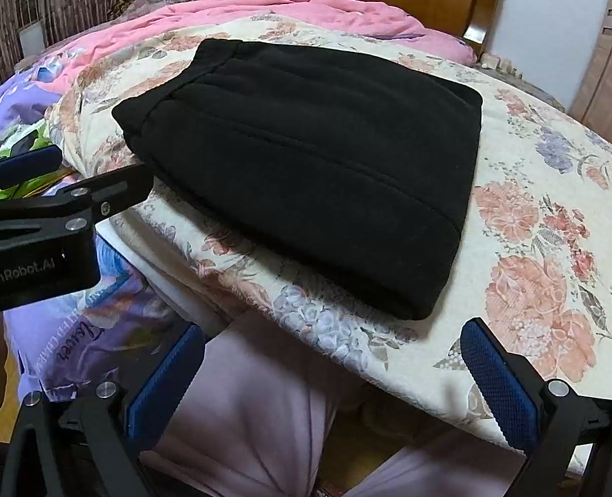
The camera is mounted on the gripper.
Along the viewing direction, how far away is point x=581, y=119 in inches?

35.3

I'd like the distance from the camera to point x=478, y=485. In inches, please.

7.4

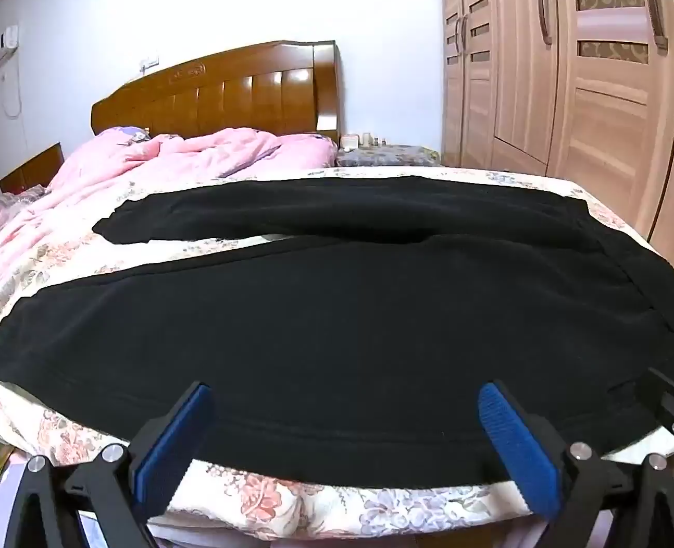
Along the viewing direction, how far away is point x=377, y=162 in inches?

57.9

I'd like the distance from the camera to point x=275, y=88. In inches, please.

59.7

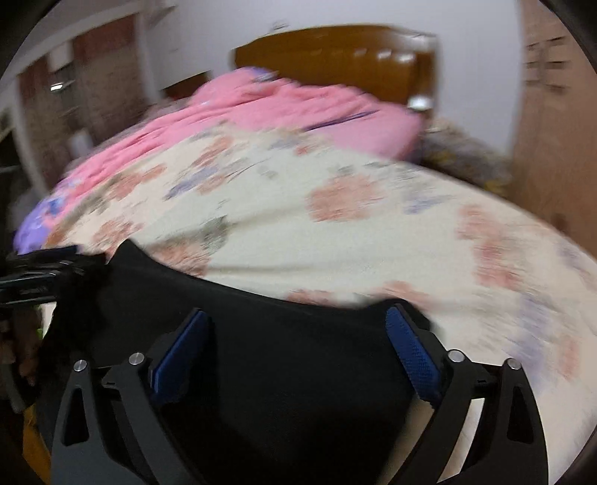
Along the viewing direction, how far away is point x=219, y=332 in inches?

4.2

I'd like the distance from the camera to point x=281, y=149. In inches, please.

15.5

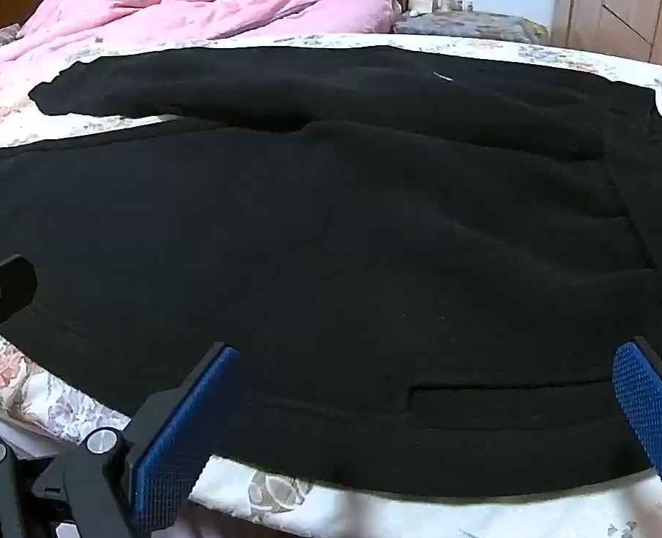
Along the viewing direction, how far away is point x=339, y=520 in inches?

6.0

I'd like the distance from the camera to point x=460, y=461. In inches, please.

6.0

